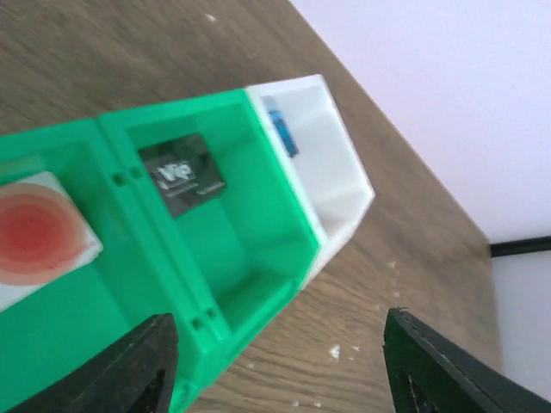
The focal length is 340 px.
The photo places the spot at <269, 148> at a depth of 26.5 centimeters.
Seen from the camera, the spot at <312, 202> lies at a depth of 40.2 centimeters.
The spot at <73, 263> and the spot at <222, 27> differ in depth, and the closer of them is the spot at <73, 263>.
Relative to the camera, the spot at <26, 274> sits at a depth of 17.1 centimeters.
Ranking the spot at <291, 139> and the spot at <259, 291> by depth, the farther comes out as the spot at <291, 139>.
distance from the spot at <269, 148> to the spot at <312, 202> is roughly 15.0 centimeters
